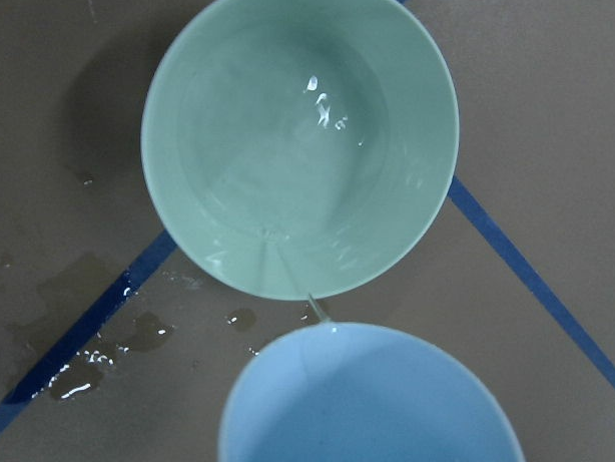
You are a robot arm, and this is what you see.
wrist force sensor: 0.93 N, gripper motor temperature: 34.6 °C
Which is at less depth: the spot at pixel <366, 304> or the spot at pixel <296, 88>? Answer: the spot at pixel <296, 88>
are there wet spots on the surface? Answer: yes, there are
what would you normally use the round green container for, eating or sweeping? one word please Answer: eating
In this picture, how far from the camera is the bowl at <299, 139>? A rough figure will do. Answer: 21 cm
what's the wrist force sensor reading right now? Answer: 0.93 N
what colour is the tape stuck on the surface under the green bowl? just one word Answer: blue
